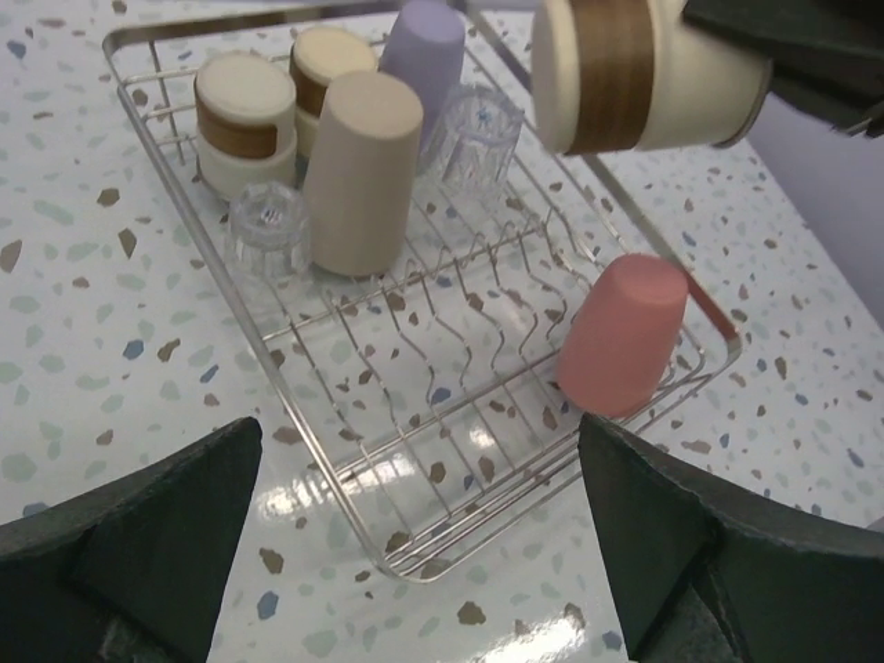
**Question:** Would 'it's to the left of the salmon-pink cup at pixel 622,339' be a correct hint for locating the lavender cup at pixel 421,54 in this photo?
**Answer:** yes

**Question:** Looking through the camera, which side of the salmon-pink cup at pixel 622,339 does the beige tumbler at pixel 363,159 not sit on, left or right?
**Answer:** right

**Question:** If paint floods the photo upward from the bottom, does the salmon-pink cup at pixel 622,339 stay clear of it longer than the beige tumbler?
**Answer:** no

